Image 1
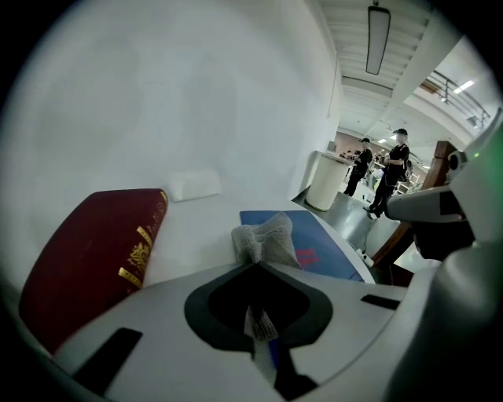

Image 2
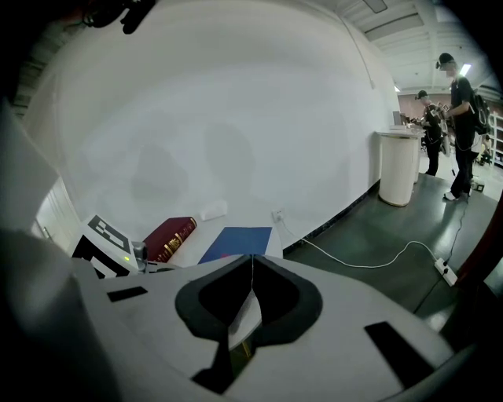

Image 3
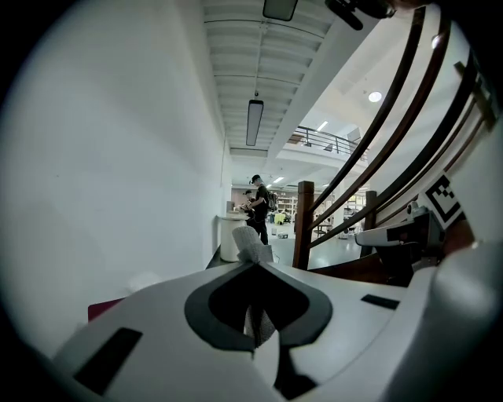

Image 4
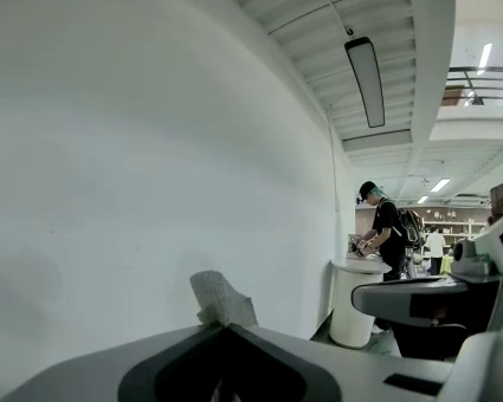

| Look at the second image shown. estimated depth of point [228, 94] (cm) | 47 |
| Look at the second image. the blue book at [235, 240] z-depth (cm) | 29 |
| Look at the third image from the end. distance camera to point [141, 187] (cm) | 46 |
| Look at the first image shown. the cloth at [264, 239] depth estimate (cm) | 12 |
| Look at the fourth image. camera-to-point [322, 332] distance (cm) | 153 |
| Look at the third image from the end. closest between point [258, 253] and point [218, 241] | point [258, 253] |
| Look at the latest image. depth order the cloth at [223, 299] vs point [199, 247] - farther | point [199, 247] |
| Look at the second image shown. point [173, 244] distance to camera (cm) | 30 |
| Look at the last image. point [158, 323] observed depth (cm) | 38 |
